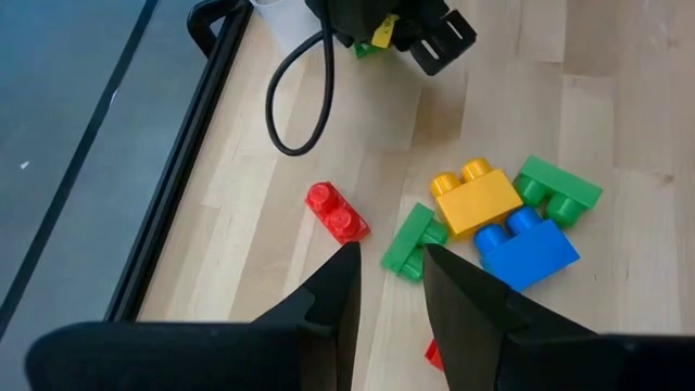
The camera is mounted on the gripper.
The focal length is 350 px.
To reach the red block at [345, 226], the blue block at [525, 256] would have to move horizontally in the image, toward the left.
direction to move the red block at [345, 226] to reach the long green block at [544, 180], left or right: right
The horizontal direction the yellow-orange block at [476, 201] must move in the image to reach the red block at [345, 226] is left.
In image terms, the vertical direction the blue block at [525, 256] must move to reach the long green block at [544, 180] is up.
